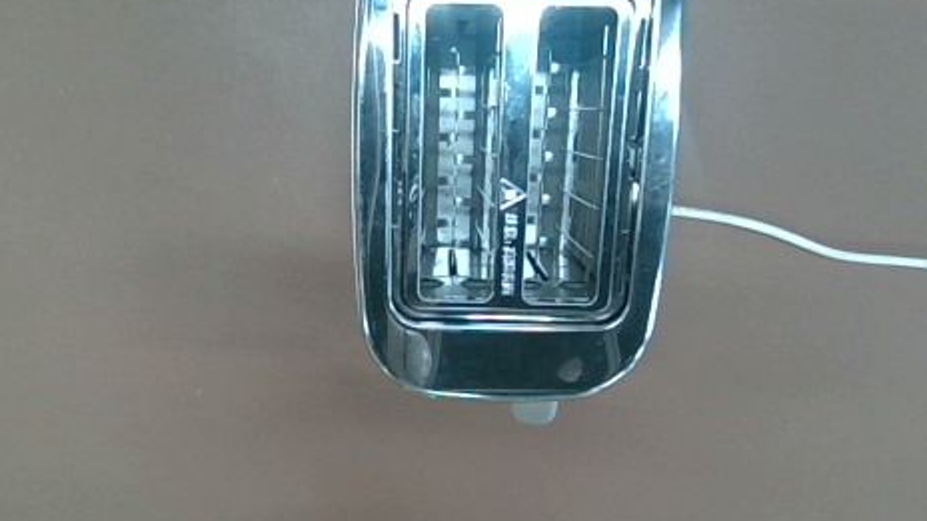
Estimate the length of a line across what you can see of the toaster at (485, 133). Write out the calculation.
Physical span ≈ 15.2 cm
Edge pixels: (354, 129), (676, 140)
Span in pixels = √((676 - 354)² + (140 - 129)²) = 322 px
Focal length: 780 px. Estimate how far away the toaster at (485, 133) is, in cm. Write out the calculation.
Distance = focal length · physical span / span in pixels = 780 · 15.2 / 322 = 36.8 cm
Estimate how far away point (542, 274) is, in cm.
41.9
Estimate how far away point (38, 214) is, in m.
0.562
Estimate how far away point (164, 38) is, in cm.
52.8
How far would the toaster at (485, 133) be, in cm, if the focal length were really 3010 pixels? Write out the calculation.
Distance = focal length · physical span / span in pixels = 3010 · 15.2 / 322 = 142.1 cm
